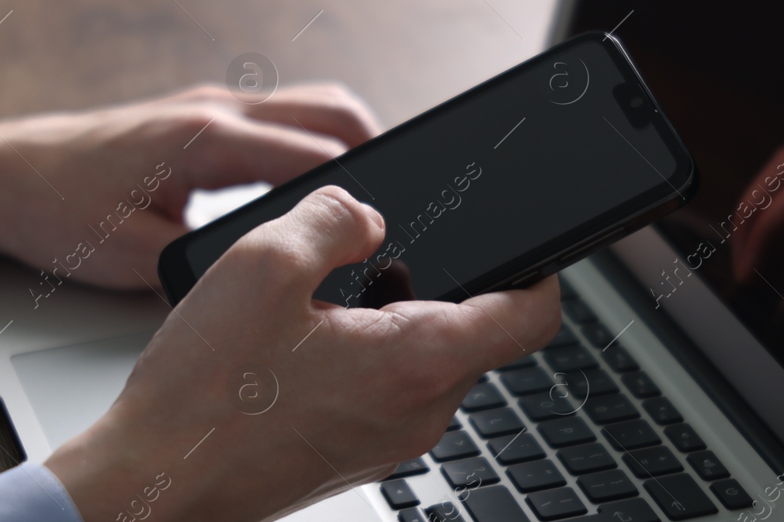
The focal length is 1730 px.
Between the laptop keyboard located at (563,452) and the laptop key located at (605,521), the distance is 0.03 m.
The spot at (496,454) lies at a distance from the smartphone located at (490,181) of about 0.08 m.
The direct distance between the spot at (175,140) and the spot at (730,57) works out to 0.18 m.
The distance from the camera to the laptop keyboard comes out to 0.49 m.
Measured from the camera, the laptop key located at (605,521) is 0.47 m away.
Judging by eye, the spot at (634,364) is 0.52 m from the camera.
